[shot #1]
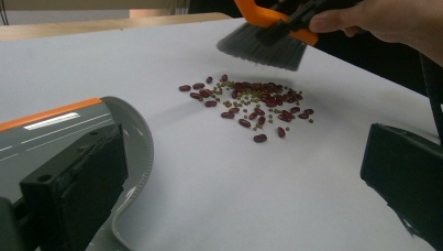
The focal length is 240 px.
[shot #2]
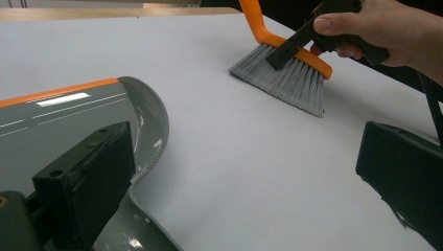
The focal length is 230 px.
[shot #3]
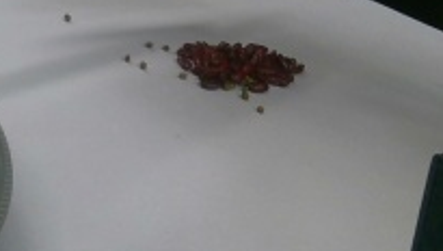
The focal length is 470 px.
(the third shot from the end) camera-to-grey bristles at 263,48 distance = 33.3 cm
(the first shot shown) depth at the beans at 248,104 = 31.6 cm
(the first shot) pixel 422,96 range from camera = 50.1 cm
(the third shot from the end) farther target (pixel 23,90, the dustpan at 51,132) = pixel 23,90
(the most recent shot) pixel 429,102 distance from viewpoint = 41.8 cm
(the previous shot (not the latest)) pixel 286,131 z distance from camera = 26.2 cm
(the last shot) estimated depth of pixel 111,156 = 23.4 cm
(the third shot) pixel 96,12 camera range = 36.2 cm
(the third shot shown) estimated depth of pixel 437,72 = 48.4 cm
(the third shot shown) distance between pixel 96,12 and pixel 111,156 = 17.1 cm
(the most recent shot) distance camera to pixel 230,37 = 39.9 cm
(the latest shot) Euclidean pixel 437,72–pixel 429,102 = 8.0 cm
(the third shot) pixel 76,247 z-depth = 18.2 cm
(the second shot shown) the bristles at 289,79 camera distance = 31.7 cm
